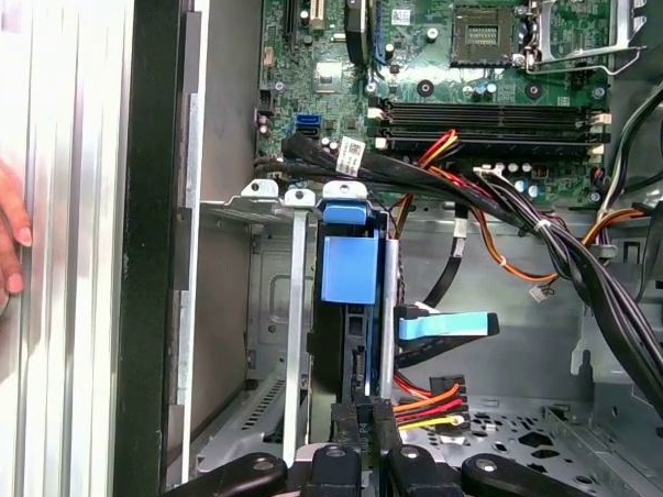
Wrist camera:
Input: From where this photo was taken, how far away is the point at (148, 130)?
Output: 163 mm
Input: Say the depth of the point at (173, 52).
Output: 162 mm
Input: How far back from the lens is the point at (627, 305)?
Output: 212 mm
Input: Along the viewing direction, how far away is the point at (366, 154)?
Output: 240 mm
